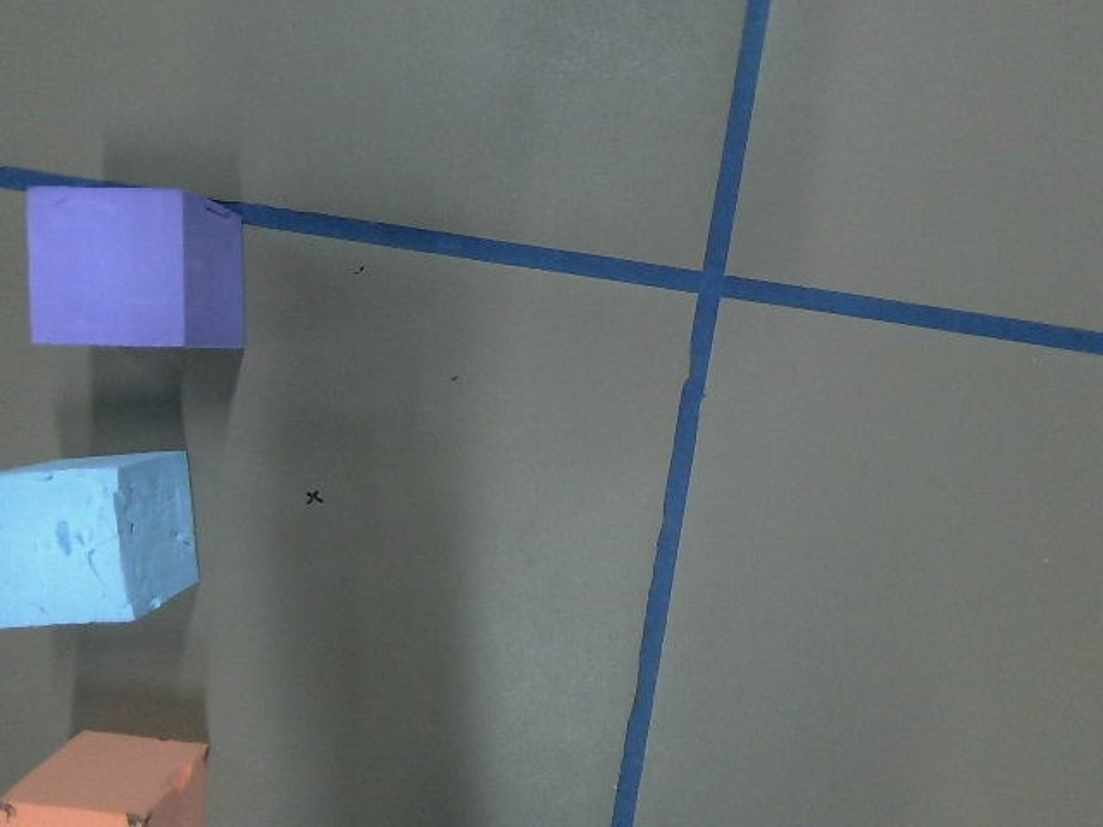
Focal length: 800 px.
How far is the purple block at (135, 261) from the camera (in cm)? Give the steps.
True size ≈ 6.0 cm
Edges: (135, 188), (135, 347)
Size in the image = 347 − 188 = 159 px
Depth = focal length × true size ÷ size in the image = 800 × 6.0 ÷ 159 = 30.2 cm
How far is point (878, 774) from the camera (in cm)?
38.1
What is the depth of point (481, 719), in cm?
37.8
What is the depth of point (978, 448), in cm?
37.2
